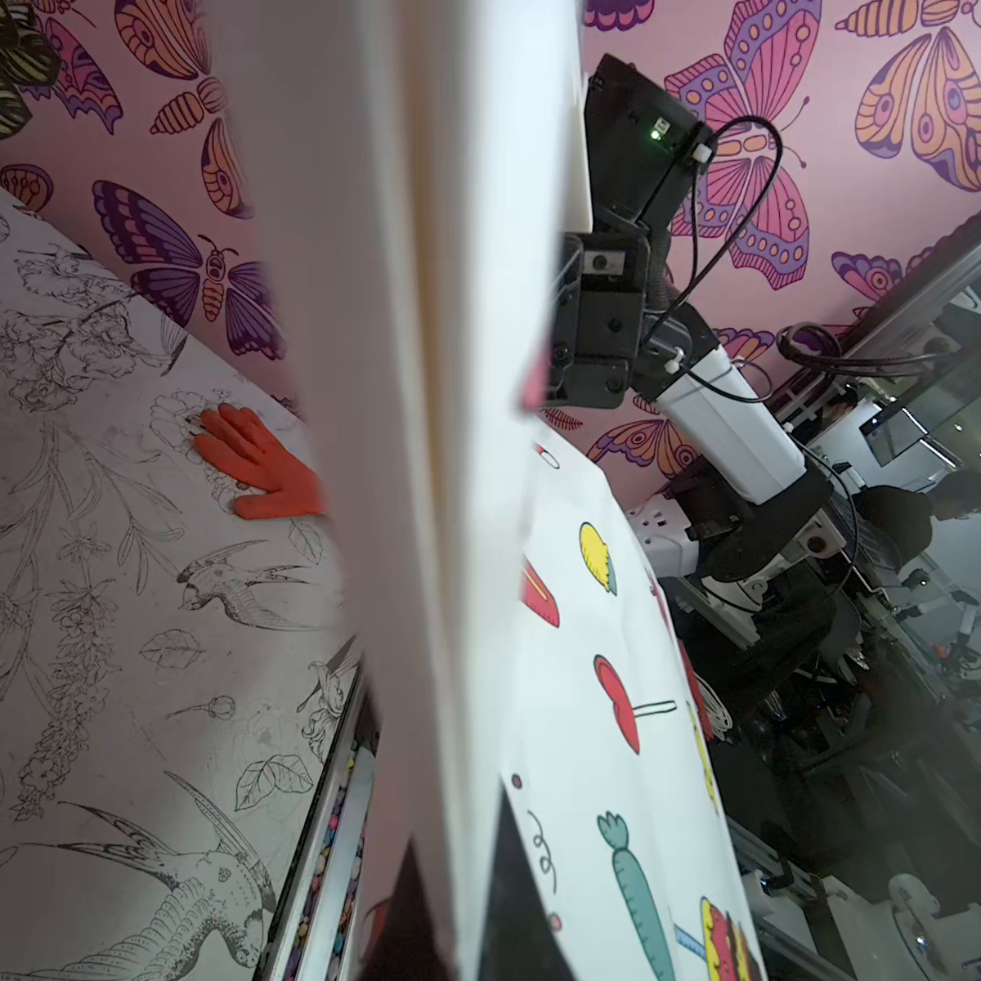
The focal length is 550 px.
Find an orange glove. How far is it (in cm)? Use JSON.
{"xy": [240, 447], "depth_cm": 62.0}
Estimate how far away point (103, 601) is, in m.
0.433
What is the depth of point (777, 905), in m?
0.727
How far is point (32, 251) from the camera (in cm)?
62.3
